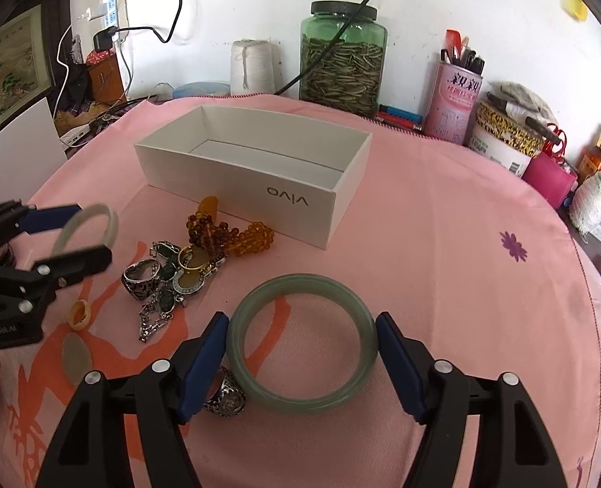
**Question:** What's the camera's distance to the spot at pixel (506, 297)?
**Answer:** About 5.3 inches

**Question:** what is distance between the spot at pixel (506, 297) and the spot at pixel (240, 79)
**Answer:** About 16.4 inches

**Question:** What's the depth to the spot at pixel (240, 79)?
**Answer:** About 12.4 inches

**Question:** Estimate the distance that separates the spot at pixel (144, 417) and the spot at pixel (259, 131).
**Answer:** About 9.5 inches

